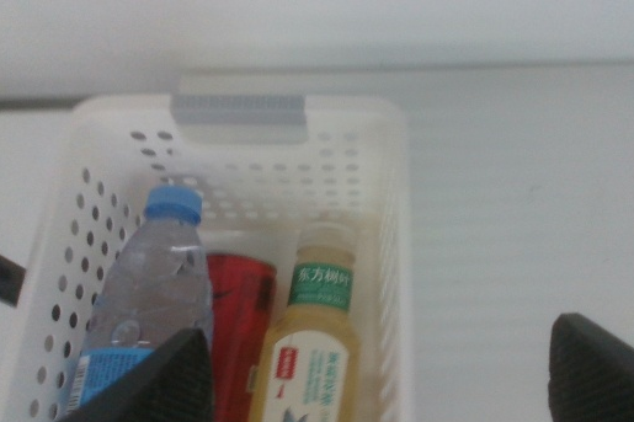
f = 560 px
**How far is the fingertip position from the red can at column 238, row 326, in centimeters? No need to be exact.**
23 centimeters

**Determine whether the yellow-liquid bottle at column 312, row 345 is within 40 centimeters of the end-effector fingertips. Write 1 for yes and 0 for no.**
1

